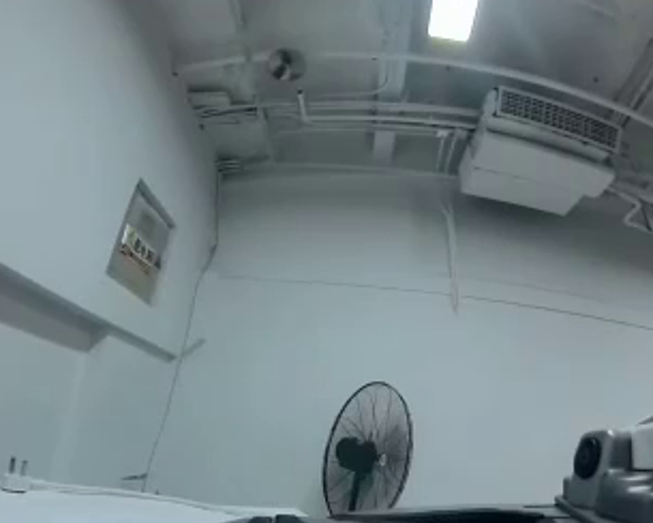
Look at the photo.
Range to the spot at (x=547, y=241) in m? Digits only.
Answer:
2.37
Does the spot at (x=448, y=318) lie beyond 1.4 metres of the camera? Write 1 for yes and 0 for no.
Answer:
1
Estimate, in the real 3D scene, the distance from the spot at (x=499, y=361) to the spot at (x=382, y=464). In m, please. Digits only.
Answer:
1.05
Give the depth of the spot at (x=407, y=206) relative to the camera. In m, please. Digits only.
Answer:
2.50
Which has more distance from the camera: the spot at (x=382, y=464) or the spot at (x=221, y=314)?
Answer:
spot at (x=221, y=314)
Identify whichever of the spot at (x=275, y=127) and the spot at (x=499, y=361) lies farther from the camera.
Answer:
spot at (x=275, y=127)
